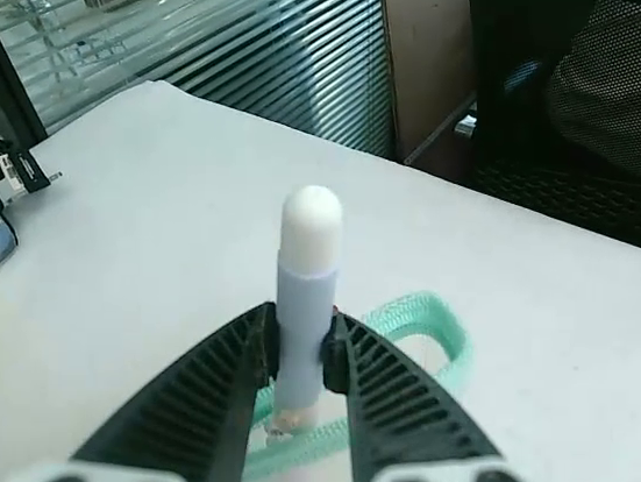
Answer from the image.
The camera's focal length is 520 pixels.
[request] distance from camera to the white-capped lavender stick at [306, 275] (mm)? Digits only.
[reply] 127
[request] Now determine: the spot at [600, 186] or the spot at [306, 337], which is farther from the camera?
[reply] spot at [600, 186]
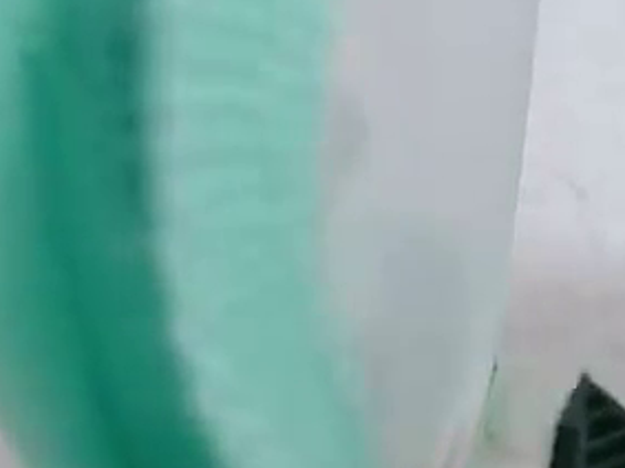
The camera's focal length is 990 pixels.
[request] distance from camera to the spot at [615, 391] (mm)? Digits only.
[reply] 267
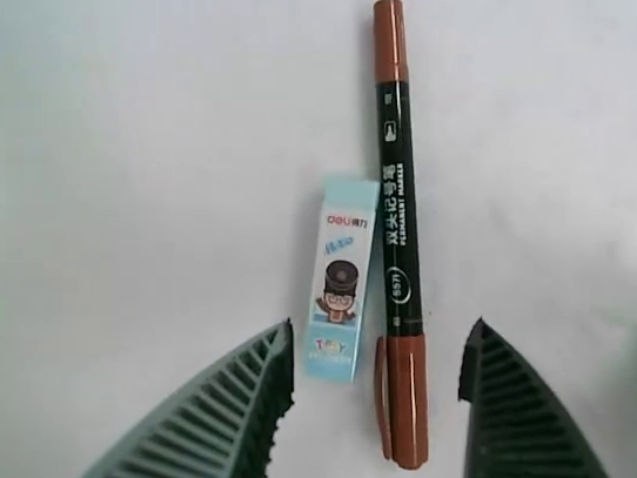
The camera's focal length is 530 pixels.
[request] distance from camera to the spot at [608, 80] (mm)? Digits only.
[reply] 165
